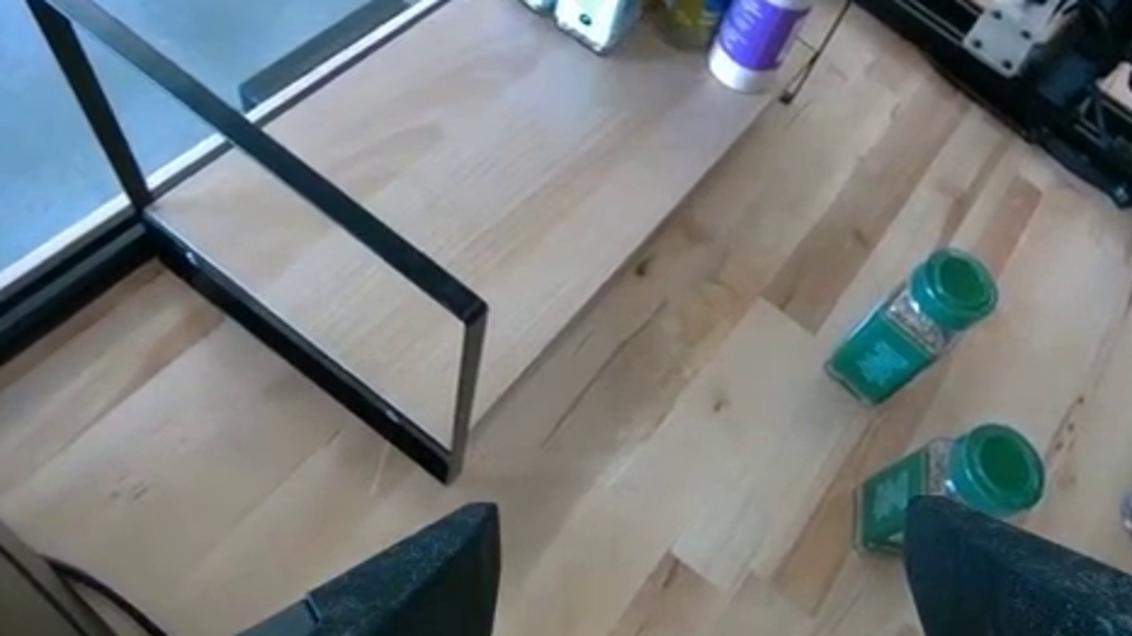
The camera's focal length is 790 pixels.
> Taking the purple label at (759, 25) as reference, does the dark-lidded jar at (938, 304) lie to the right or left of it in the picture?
Right.
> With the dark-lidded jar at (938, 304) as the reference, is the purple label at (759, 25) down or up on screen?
Up.
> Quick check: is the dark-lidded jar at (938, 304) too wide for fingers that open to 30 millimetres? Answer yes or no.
Yes.
